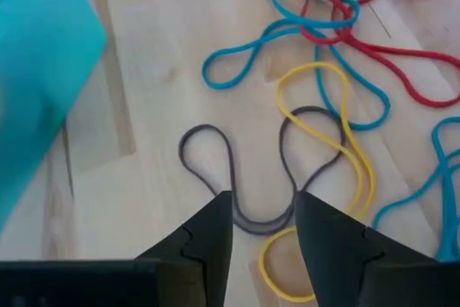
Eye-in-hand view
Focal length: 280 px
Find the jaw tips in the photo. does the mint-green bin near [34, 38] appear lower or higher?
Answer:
Higher.
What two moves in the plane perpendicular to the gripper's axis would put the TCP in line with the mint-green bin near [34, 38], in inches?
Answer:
Left by 4.7 inches, up by 2.5 inches.
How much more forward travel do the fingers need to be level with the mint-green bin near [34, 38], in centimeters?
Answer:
6.3 centimeters.
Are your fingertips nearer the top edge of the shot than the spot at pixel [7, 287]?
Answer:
Yes.
